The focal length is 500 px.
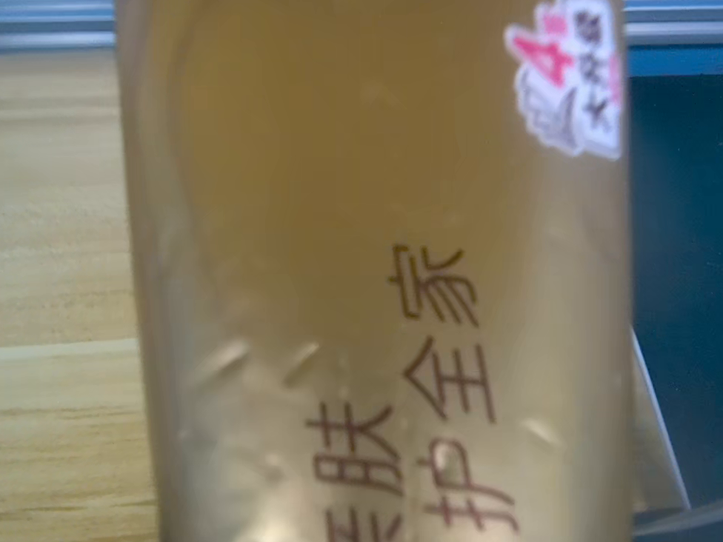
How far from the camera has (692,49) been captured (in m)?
0.45

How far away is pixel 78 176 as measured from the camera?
0.21 m

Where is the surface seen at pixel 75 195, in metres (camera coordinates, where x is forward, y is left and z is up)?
(0.204, 0.113, 0.027)

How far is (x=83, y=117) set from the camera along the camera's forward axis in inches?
8.94

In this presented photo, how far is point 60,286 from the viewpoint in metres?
0.18

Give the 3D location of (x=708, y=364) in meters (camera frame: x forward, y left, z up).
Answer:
(0.327, -0.237, -0.060)

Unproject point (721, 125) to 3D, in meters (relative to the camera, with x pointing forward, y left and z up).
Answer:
(0.435, -0.321, 0.120)

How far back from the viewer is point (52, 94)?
235 mm

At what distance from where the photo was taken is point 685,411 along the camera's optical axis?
1.024 feet

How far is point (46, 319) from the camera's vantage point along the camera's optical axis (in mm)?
175

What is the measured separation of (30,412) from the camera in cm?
15.8

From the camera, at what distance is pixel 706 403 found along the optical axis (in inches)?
12.37
